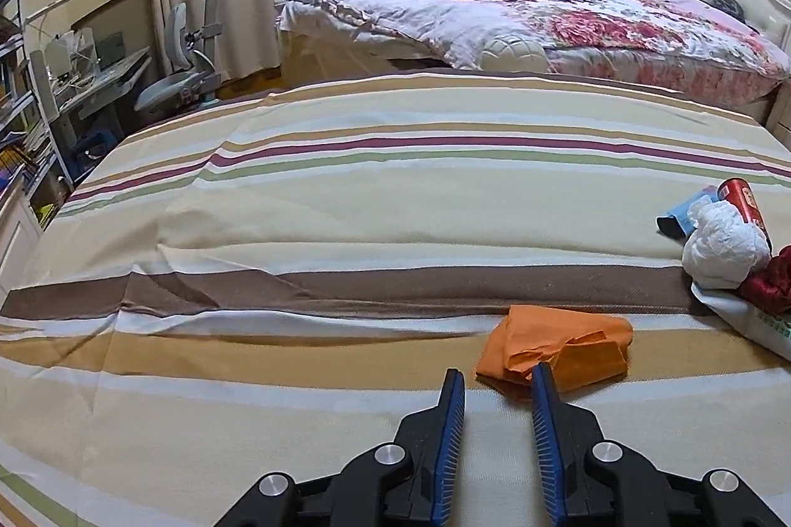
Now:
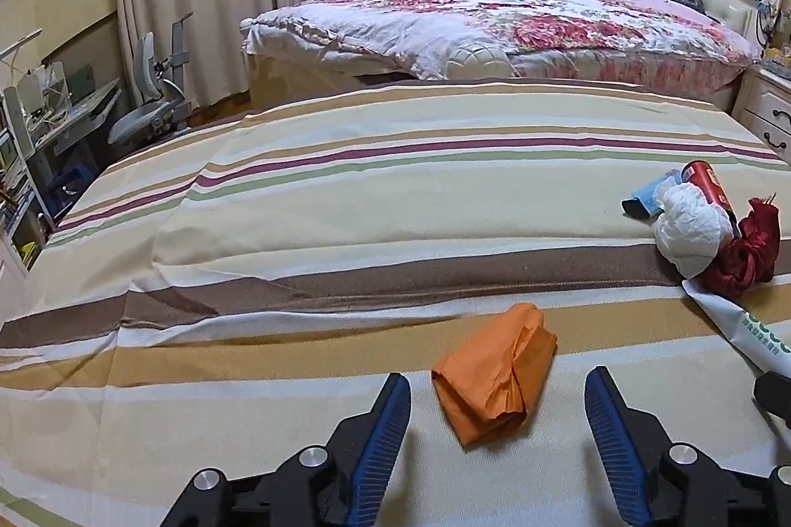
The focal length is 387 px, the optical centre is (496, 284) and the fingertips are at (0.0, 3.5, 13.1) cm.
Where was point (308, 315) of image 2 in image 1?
[309, 317]
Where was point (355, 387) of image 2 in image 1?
[353, 402]
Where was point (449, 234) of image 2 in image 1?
[469, 240]
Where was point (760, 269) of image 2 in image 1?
out of view
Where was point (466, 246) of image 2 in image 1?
[486, 254]
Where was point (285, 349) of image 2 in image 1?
[282, 353]
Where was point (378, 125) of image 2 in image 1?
[404, 114]
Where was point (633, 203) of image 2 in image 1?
[669, 221]
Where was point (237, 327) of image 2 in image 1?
[235, 324]
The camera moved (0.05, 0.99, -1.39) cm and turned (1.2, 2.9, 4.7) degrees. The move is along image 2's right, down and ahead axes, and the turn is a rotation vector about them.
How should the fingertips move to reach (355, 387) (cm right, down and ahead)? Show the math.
Match in image 1: (353, 402)
Lens distortion: too large to triangulate
Estimated depth ≈ 13.5 cm
Right of the camera ≈ -5.3 cm
Down from the camera ≈ 3.9 cm
Offset = (right, down, depth) - fingertips = (-5.3, 3.9, 13.5) - (0.0, 3.5, 13.1) = (-5.3, 0.4, 0.4) cm
Would the fingertips close on that exact spot? no
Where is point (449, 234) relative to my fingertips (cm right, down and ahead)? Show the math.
Match in image 1: (469, 240)
Lens distortion: small
Without the rotation = (469, 240) rotated by (-1.2, -2.9, -4.7) degrees = (446, 251)
Parallax in y = 251 - 234 = 17 px
Pixels from centre = 251 - 284 = -33 px
Depth = (focal length · move down - pixels from centre · move ahead) / parallax = (387 · 0.99 - (-33) · (-1.39)) / 17 = (383.13 - 45.87) / 17 = 337.26 / 17 = 19.8 cm
Right of the camera = (x - centre x) · depth / focal length = (449 - 496) · 19.8 / 387 = -2.4 cm
Down from the camera = (y - centre y) · depth / focal length = (234 - 284) · 19.8 / 387 = -2.6 cm
Offset = (right, down, depth) - fingertips = (-2.4, -2.6, 19.8) - (0.0, 3.5, 13.1) = (-2.4, -6.1, 6.7) cm
Would the fingertips close on that exact spot? no
